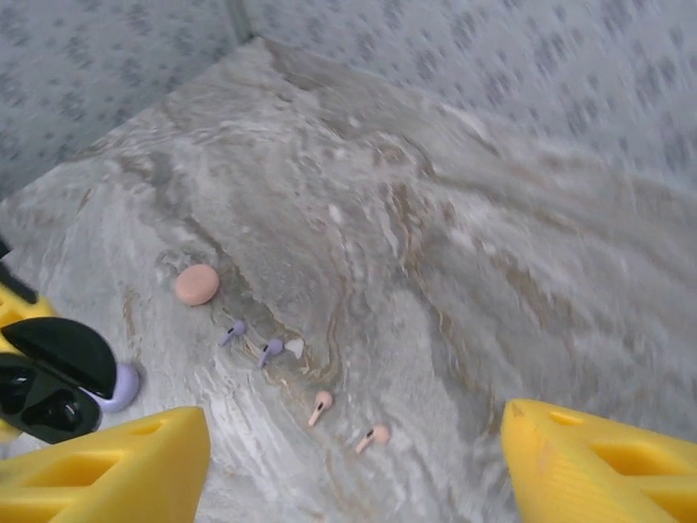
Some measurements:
I want to know how far the surface at (260,211) is from the camera. A rough figure will do.
55 centimetres.
Which is nearer in depth, the surface at (408,430) or the surface at (43,323)?
The surface at (43,323).
depth of the surface at (265,448)
A rough figure will do.
38 centimetres.
What is the direct line distance between the surface at (506,45) and the surface at (576,232)? A rough figure will do.
25 centimetres.
how far between the surface at (43,323) and the surface at (408,430)
A rough figure will do.
30 centimetres.
Find the distance between the surface at (540,55) and the camera. A rough figure will do.
51 centimetres.
distance from camera to the surface at (576,232)? A rough figure will do.
47 centimetres.
